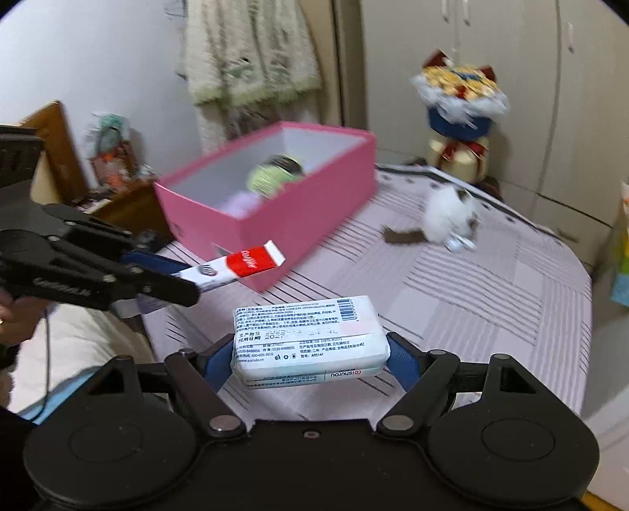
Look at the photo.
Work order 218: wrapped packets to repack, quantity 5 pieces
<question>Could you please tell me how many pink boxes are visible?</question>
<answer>There is one pink box.</answer>
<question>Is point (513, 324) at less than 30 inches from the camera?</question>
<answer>yes</answer>
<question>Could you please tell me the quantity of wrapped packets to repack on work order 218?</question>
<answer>5 pieces</answer>
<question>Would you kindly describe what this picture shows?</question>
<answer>A gripper is by a white printed packet above a cloth-covered surface, with another gripper holding a red and white tube near an open pink box in a bedroom-like space.</answer>
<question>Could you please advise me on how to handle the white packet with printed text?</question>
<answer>Hold it gently by its two ends so the wrapper isn't crushed or torn.</answer>
